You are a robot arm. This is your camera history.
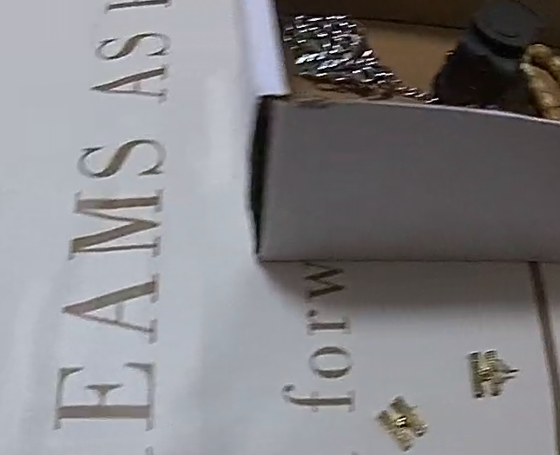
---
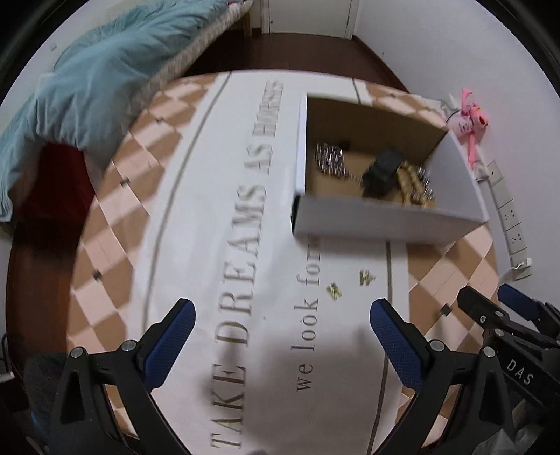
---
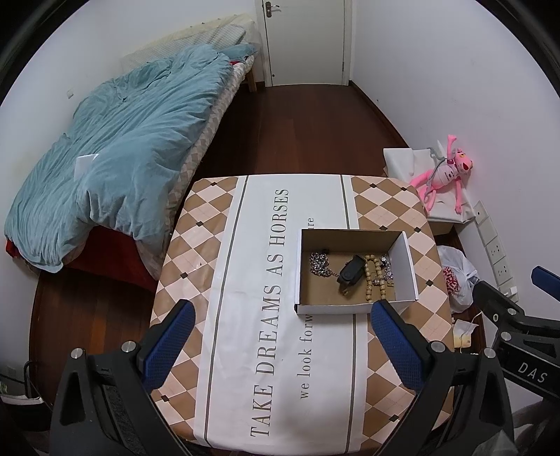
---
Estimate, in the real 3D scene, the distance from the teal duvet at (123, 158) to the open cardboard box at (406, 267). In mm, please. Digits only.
613
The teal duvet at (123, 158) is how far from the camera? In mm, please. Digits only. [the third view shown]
372
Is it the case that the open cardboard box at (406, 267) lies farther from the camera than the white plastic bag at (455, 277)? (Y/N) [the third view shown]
N
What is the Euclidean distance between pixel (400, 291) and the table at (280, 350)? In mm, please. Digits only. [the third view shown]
215
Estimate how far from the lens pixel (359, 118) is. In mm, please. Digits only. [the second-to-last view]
188
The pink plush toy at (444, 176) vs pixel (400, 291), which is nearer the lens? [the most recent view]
pixel (400, 291)
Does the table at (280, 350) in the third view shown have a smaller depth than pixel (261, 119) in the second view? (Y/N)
N
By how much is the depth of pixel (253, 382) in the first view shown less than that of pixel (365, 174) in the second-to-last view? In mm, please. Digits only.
67
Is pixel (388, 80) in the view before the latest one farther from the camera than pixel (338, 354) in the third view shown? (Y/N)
Y
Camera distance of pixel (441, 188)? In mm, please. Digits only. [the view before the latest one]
196
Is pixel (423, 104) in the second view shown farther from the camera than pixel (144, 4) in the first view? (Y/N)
Y
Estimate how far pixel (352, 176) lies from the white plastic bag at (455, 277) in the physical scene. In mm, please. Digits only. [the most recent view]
537
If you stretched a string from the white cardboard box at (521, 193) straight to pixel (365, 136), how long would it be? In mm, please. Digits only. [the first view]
50
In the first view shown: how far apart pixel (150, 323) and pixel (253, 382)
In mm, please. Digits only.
34
